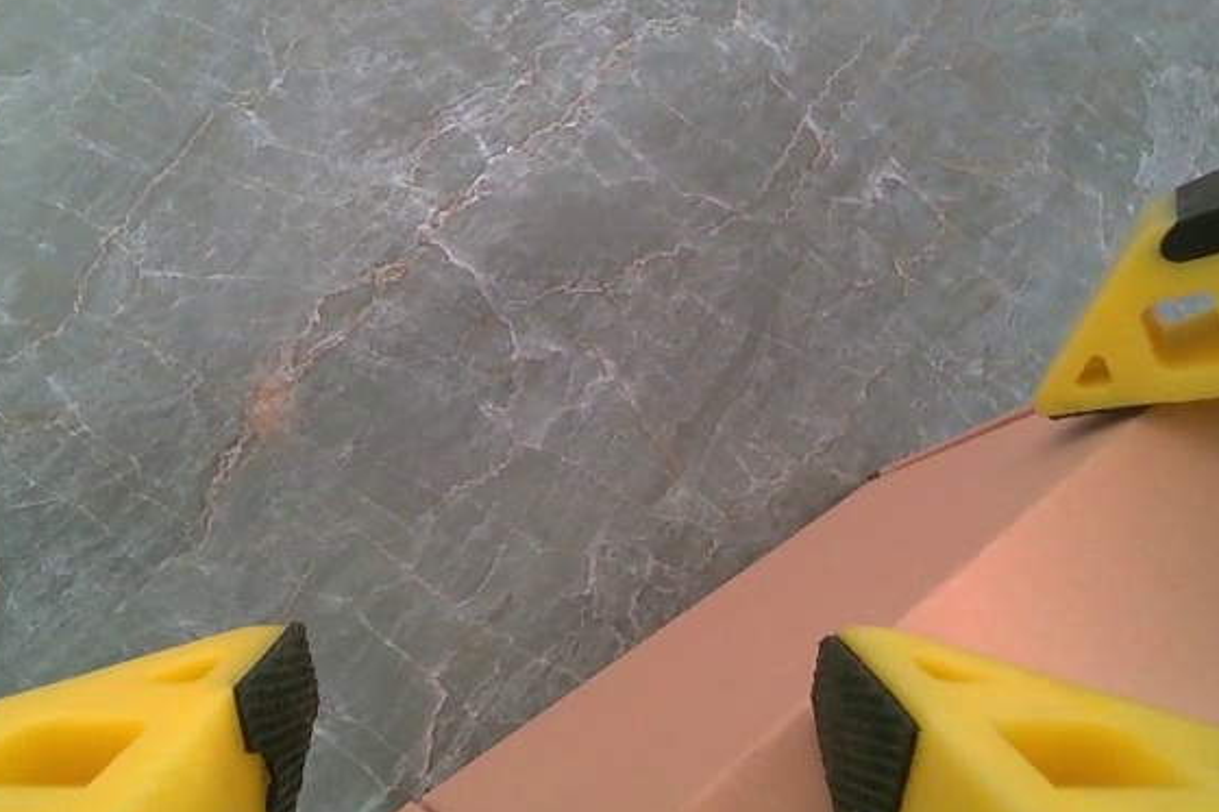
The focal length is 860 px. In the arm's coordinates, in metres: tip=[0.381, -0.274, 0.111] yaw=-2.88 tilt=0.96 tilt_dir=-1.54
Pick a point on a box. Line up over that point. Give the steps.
Box: pixel (1080, 549)
Going straight down, the gripper lands at: (425, 722)
Gap right in the image ≈ 0.069 m
Gap up in the image ≈ 0.016 m
Image right, in the arm's axes = (cos(yaw), sin(yaw)) = (cos(-2.88), sin(-2.88)) = (-0.966, -0.259)
Image up, in the arm's axes = (-sin(yaw), cos(yaw)) = (0.259, -0.966)
Move = gap right * image right + gap up * image up = 0.069 * (-0.966, -0.259) + 0.016 * (0.259, -0.966) = (-0.063, -0.033) m
Goal = tip + move = (0.381, -0.274) + (-0.063, -0.033) = (0.318, -0.307) m
Length of the move = sqrt((-0.063)^2 + (-0.033)^2) = 0.071 m
Lined up before moving (within 0.02 m)? 0.071 >= 0.02, so no
